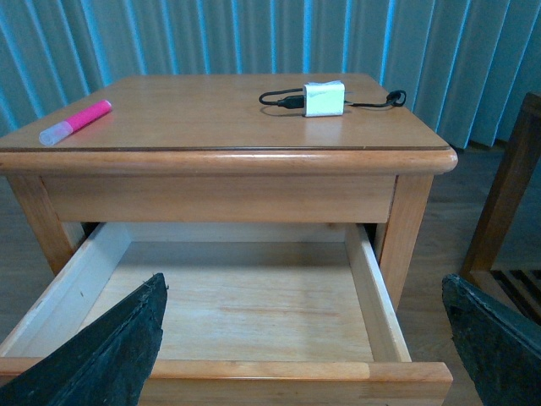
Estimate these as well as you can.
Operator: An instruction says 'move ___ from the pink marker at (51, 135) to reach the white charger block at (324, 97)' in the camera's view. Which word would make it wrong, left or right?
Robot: Left.
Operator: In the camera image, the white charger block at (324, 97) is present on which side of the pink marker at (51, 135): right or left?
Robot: Right.
